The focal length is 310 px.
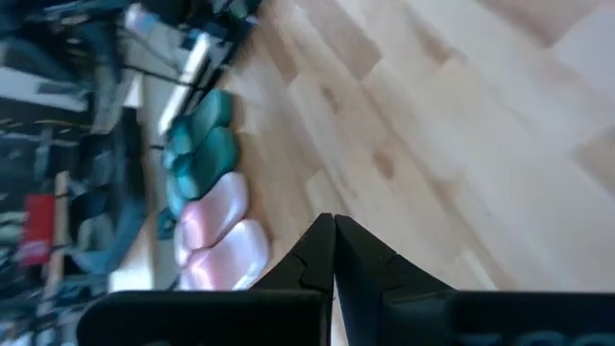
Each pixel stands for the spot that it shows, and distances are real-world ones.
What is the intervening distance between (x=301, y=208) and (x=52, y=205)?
138.53 inches

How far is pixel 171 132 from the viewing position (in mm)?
677

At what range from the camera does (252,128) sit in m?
0.526

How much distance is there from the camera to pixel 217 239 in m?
0.516

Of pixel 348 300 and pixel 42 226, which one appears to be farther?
pixel 42 226

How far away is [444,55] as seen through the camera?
290 mm

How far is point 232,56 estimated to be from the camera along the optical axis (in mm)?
608

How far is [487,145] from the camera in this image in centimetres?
25.3

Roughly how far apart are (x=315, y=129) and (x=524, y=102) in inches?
9.17

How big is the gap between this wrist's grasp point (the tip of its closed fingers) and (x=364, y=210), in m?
0.232

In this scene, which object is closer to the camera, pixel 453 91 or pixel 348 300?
pixel 348 300

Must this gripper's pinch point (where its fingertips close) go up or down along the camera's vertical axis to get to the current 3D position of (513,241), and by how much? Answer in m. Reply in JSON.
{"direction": "down", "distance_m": 0.030}

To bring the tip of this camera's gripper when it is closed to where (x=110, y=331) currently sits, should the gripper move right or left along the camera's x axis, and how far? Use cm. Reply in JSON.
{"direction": "left", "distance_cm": 3.3}

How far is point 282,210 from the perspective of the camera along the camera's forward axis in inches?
17.32

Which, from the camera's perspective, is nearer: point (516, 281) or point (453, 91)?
point (516, 281)

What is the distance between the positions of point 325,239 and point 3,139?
4581mm

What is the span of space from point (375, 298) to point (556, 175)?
0.226 metres

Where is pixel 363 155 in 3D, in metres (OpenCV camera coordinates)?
(0.060, -0.023, 0.346)

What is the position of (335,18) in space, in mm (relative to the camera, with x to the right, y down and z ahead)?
(34, -207, 408)

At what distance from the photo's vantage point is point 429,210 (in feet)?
0.927

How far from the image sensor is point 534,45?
0.778 feet

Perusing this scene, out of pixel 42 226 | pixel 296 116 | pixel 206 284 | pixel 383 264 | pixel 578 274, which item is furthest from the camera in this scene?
pixel 42 226

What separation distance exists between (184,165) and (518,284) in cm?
57.8

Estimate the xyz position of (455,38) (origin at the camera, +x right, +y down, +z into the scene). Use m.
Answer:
(0.134, -0.126, 0.283)

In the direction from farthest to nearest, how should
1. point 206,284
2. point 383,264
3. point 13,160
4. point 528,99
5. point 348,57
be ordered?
1. point 13,160
2. point 206,284
3. point 348,57
4. point 528,99
5. point 383,264

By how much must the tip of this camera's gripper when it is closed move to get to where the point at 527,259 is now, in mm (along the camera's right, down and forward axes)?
(148, 42, 115)
